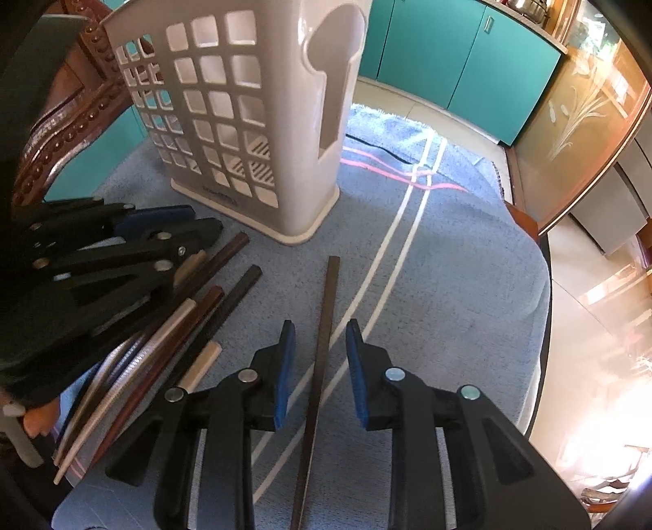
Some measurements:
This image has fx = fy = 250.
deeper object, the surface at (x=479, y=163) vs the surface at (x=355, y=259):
The surface at (x=479, y=163).
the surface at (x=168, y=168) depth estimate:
6 inches.
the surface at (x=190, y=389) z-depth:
4 inches.
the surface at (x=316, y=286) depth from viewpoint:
5 inches.
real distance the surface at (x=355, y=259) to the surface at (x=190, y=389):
5 inches.
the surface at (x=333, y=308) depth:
5 inches.
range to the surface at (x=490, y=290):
5 inches.
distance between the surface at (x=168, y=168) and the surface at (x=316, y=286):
5 inches.
